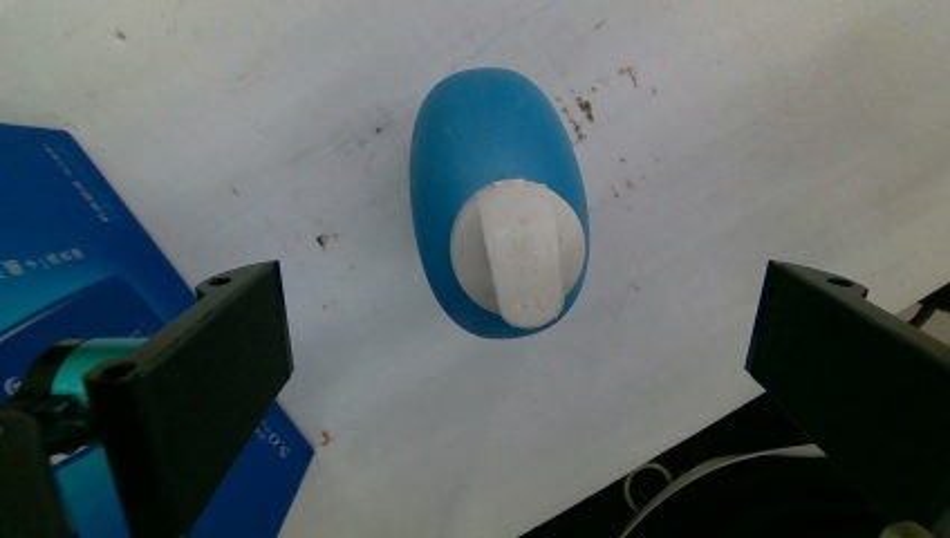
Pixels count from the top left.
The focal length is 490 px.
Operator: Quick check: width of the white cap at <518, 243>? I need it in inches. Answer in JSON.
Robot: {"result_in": 1.3}
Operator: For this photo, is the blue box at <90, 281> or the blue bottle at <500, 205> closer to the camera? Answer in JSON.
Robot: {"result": "blue bottle"}
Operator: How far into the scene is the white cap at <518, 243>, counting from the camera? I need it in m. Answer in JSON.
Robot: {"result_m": 0.108}
